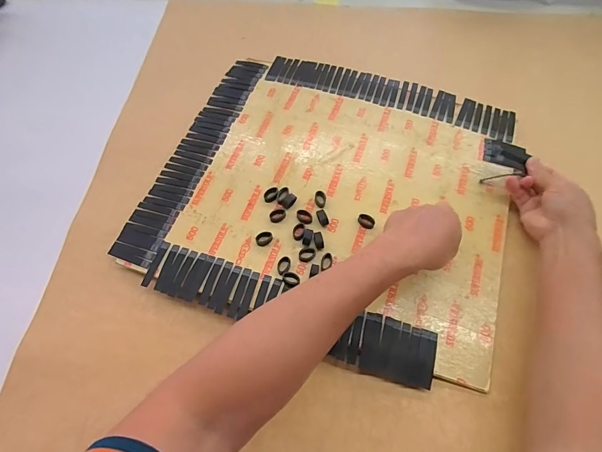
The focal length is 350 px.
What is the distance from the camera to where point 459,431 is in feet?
1.144

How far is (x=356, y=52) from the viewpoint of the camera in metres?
0.638

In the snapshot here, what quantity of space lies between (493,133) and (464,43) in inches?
8.09

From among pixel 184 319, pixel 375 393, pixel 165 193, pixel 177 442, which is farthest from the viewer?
pixel 165 193

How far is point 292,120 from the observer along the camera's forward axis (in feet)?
1.710

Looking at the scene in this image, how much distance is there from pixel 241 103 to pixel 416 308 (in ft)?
1.267

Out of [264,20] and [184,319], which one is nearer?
[184,319]

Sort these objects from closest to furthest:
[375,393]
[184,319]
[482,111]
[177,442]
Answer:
[177,442], [375,393], [184,319], [482,111]

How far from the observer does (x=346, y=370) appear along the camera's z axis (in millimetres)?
381

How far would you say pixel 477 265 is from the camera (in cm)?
42.2

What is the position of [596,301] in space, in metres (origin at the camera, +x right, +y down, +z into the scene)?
(0.281, 0.072, 0.332)

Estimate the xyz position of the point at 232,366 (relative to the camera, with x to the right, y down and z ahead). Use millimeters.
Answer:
(-48, 98, 245)

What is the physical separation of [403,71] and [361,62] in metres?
0.081

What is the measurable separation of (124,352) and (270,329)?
0.226 meters

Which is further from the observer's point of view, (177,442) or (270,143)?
(270,143)

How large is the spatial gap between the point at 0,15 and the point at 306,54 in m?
0.535

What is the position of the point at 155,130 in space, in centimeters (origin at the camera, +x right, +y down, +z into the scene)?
(-22.1, -14.4, 52.9)

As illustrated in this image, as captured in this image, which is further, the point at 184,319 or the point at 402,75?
the point at 402,75

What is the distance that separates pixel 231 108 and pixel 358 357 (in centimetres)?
39.3

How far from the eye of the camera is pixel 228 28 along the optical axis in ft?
2.072

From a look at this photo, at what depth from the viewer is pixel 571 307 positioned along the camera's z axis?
1.110 feet

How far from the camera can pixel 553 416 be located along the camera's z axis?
29.4 cm

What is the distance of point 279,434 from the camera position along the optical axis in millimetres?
351
